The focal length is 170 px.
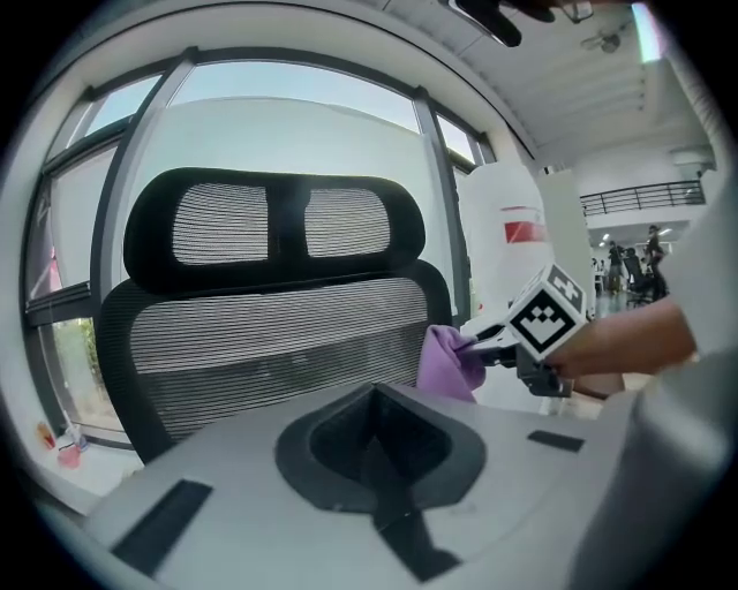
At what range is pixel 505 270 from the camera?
0.400m

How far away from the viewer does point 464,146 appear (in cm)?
121.5

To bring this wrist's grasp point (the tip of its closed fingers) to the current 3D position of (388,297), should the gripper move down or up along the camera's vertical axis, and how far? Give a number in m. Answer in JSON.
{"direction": "up", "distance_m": 0.048}

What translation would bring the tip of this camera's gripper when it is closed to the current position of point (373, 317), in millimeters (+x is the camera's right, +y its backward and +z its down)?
(-4, -157, -18)

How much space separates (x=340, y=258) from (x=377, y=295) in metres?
0.081

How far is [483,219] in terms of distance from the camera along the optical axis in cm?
42.5

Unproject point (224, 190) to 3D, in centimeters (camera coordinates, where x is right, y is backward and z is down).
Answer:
(-18.5, -16.3, -13.2)

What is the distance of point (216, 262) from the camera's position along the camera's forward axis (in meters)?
0.163

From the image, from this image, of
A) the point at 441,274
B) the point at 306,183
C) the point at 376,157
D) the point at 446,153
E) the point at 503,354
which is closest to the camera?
the point at 503,354

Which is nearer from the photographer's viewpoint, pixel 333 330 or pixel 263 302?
pixel 263 302

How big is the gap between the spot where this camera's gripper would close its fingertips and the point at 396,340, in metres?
0.179

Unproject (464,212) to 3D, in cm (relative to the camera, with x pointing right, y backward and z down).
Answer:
(30.0, -48.8, -26.3)

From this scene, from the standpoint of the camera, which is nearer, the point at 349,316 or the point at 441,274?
the point at 349,316

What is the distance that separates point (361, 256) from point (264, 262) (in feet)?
0.432

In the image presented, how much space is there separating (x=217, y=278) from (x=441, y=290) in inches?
13.94

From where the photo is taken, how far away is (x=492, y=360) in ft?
0.695

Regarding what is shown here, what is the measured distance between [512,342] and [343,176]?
34.3cm

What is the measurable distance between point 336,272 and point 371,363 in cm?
15.1

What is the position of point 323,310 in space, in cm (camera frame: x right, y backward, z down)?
(-6.4, -23.3, 2.2)

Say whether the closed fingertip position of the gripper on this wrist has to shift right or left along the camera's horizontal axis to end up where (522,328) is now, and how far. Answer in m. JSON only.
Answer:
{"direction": "right", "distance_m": 0.163}

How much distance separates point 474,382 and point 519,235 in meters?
0.386

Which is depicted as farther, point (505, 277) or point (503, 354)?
point (505, 277)

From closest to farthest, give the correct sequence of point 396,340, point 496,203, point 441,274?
point 396,340
point 441,274
point 496,203

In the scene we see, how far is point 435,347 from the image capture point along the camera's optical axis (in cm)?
25.8

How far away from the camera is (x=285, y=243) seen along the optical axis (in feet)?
0.698

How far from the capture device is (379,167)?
0.782 m

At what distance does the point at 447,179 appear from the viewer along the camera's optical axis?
0.882 meters
